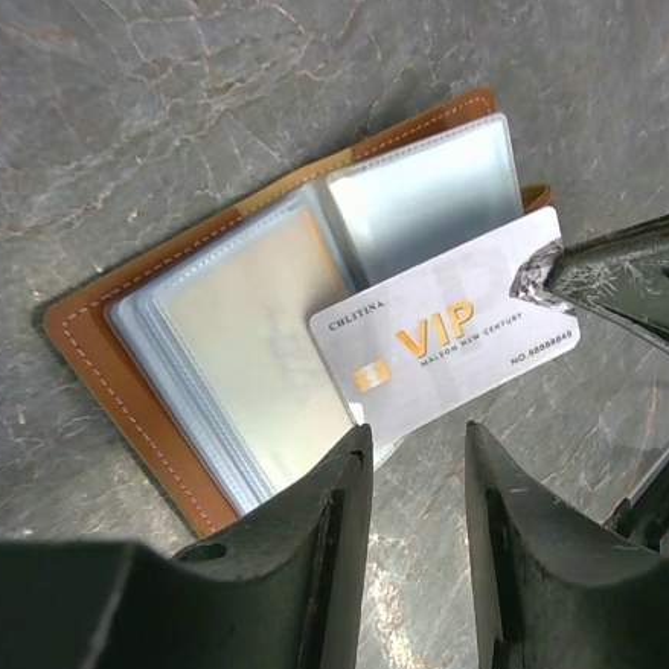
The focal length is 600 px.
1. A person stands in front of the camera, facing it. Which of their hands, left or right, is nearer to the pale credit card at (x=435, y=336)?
left
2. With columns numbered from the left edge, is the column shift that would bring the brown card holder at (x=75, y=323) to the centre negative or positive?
positive
